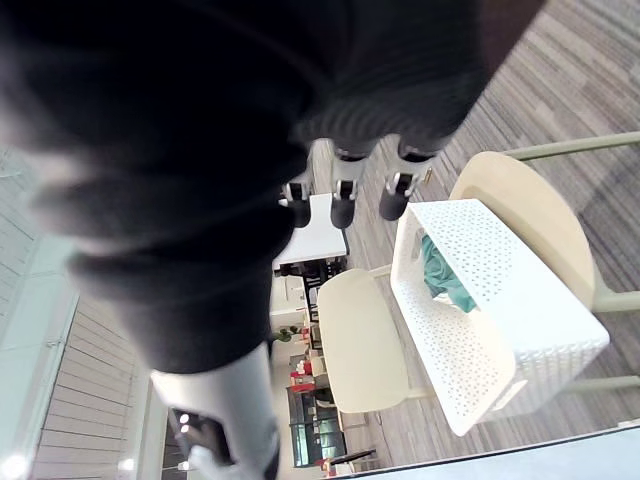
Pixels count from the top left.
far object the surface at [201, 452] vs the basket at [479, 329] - The basket at [479, 329].
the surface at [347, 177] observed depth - 15 cm.
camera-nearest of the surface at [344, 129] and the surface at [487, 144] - The surface at [344, 129].
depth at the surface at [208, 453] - 6 cm.
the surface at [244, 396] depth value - 6 cm.
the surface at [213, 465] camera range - 6 cm.
